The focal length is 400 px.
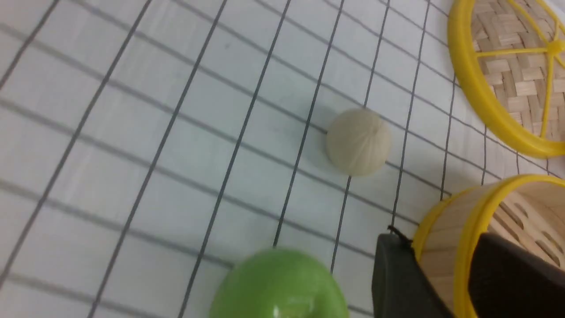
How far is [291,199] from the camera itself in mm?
297

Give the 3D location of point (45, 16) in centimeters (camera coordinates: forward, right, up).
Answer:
(25.5, -15.3, 9.4)

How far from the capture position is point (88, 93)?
255 millimetres

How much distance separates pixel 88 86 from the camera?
0.256 metres

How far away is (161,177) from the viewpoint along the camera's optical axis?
26.1 centimetres

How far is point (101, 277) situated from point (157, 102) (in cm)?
11.7

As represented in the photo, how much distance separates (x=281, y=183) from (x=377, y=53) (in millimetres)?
173

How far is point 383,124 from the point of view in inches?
12.10

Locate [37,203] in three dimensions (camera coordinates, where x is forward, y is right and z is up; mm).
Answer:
(227, -140, -23)

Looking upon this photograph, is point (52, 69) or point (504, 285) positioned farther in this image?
point (52, 69)

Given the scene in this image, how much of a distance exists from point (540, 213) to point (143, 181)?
1.089 feet

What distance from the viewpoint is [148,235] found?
24.8 cm

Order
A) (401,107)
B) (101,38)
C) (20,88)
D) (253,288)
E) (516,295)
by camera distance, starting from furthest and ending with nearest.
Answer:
(401,107) → (101,38) → (20,88) → (253,288) → (516,295)

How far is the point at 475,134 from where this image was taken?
0.408 meters

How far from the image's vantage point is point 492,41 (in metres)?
0.426

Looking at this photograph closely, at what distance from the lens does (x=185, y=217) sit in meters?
0.260

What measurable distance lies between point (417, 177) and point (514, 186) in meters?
0.077

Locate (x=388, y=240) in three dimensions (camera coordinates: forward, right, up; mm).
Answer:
(109, 28, -21)

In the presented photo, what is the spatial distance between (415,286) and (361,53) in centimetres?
31.5

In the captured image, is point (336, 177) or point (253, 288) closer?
point (253, 288)

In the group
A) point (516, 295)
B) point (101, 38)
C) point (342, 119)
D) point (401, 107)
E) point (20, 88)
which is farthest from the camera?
point (401, 107)

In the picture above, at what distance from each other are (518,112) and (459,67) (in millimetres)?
77
